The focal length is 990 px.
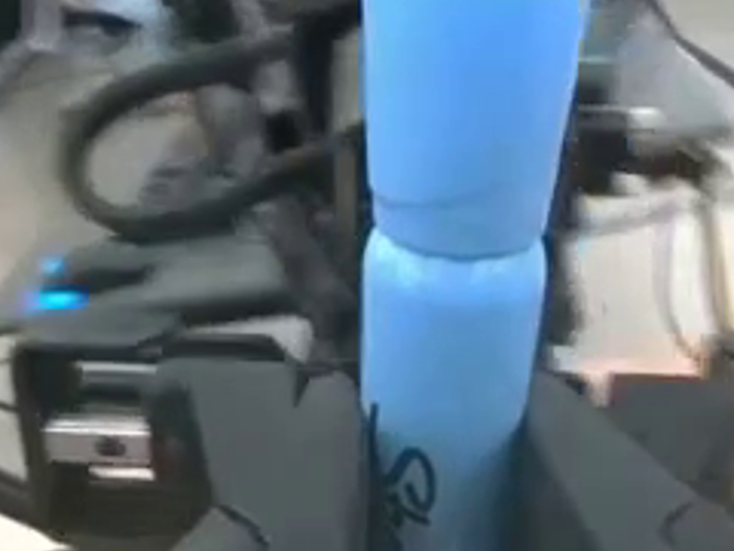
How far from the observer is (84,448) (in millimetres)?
212

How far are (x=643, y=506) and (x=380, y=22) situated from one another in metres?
0.043

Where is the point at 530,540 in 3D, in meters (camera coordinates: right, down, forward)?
(0.014, 0.022, 0.085)

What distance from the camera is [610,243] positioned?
2.766 meters

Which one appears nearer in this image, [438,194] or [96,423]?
[438,194]

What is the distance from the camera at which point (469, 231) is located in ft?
0.272

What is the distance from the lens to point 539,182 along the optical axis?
8.3 cm

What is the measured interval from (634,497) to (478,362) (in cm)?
1.7

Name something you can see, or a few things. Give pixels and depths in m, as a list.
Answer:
- blue marker [448, 249]: 0.084 m

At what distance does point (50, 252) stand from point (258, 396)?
98.2cm

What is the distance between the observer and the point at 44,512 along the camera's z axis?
0.728ft

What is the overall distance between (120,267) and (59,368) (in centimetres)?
85.2

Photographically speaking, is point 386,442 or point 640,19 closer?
point 386,442

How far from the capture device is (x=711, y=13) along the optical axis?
4527 millimetres

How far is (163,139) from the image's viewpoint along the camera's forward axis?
1382 mm

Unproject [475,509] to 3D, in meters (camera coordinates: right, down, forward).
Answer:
(0.010, 0.022, 0.094)

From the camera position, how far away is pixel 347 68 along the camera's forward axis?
0.268 m

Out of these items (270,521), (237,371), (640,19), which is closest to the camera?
(270,521)
